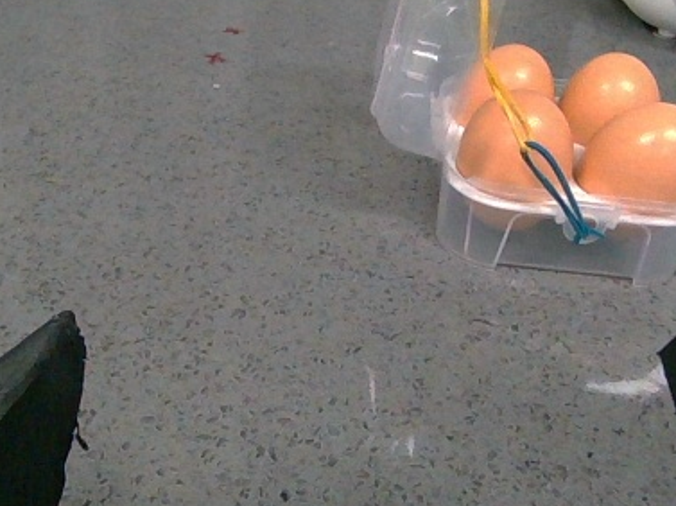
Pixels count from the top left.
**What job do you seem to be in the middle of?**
Handling an egg container

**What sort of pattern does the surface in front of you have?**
It is grey with small dark speckles all over.

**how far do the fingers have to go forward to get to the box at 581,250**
about 13.9 cm

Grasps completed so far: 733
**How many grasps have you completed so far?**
733 grasps

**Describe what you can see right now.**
An open clear plastic container holding four brown eggs sits on a grey speckled surface, with dark gripper tips at the edges of the view.

